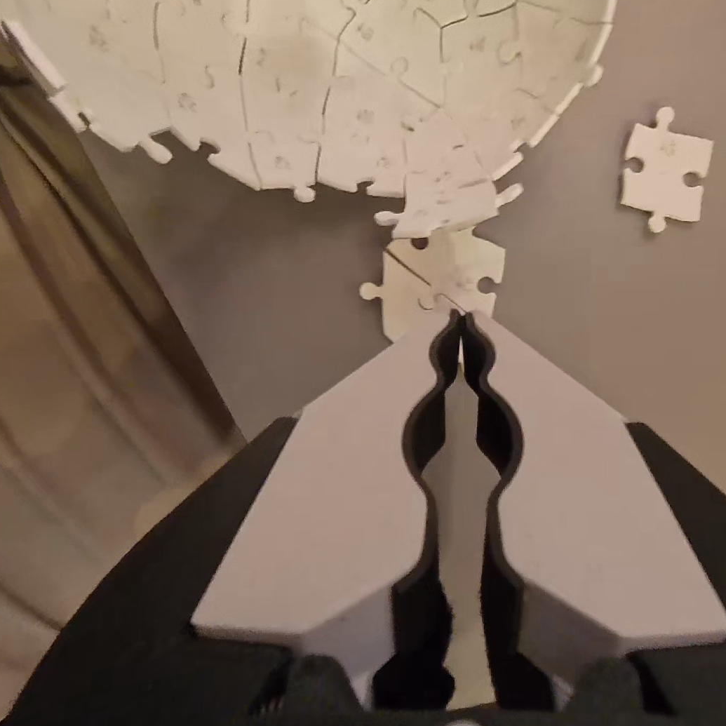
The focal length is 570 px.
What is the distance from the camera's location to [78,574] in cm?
25.2

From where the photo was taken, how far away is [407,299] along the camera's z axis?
0.184m

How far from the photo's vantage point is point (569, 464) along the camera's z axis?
8.2 cm

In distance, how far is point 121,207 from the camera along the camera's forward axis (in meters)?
0.197

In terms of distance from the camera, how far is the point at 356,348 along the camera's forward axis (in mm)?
187

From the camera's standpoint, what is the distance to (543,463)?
0.272ft
